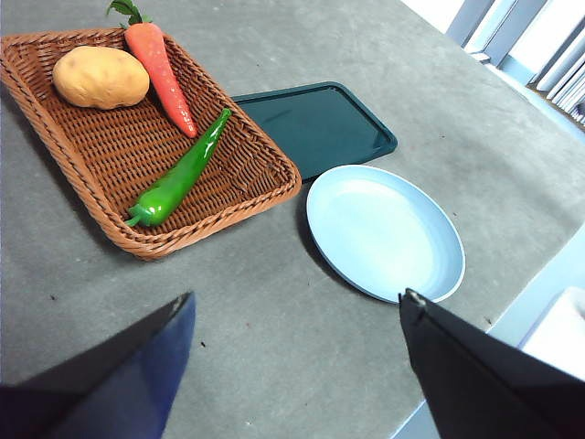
Question: I'd like to know how much farther the blue plate located at (384, 230) is than the green pepper located at (179, 174) from where the camera is. Use cm.
Answer: 11

Question: I'd like to know how much farther the dark green tray located at (314, 123) is than the yellow-orange fruit located at (101, 78) from where the camera is. Use cm.
Answer: 18

Question: I'd like to know how much farther the carrot located at (160, 63) is than the surface at (26, 292) from where the camera is. Use cm.
Answer: 14

Question: I'd like to know how much farther the surface at (209, 69) is than the surface at (213, 198) from where the camera is. Use cm.
Answer: 16

Question: I'd like to know how much farther the surface at (58, 340) is than the surface at (455, 396) from where the camera is. Use cm.
Answer: 21

Question: Which is further into the scene, the surface at (359, 118) or the surface at (198, 310)?
Answer: surface at (359, 118)

Question: Can you estimate how far the yellow-orange fruit located at (101, 78) is from the blue plate located at (384, 230) in cm?
Answer: 35

